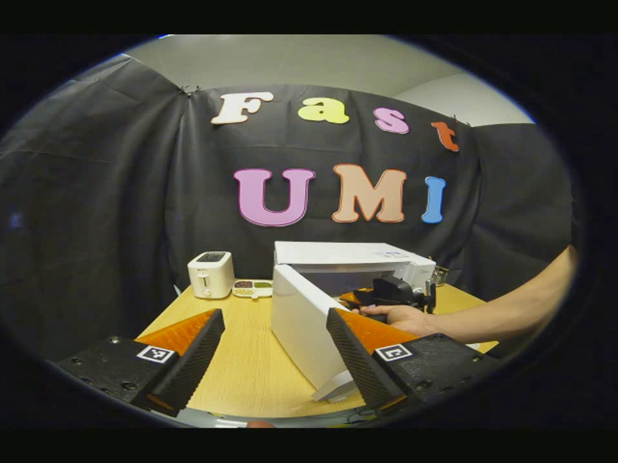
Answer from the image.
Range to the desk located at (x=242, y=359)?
roughly 363 mm

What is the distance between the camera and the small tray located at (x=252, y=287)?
roughly 757 mm

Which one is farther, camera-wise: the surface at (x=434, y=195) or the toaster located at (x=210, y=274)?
the surface at (x=434, y=195)

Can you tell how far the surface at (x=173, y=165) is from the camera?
roughly 664 mm

